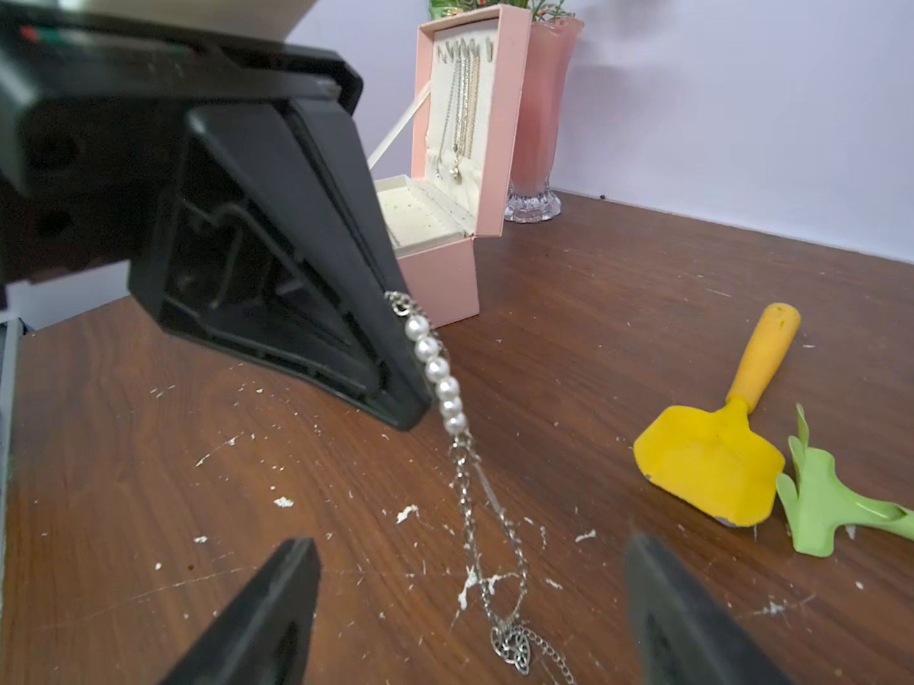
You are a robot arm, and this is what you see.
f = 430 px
Input: Robot, is the yellow spade under 0.1 metres from your finger tips?
Output: No
Input: Work out how far the gripper fingertips are from the box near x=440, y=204. I need it in metres. Roughly is fine. Number only.
Output: 0.42
Input: What distance separates the lid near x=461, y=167 from the camera in metres? Roughly is fine. Number only.
Output: 0.46
Input: Gripper aimed at the lid, within 0.02 metres?
Output: Yes
